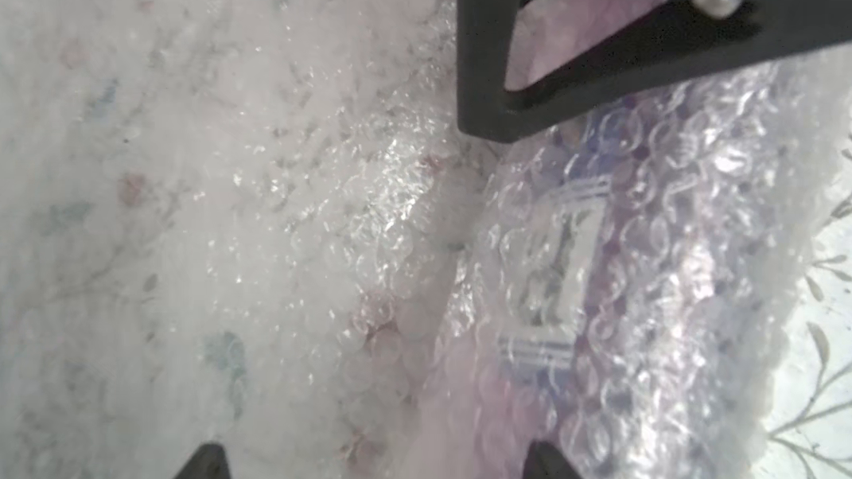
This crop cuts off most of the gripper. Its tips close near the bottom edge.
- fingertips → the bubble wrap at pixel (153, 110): 14 centimeters
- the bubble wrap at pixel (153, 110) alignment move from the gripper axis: 8 centimeters to the left; 2 centimeters up
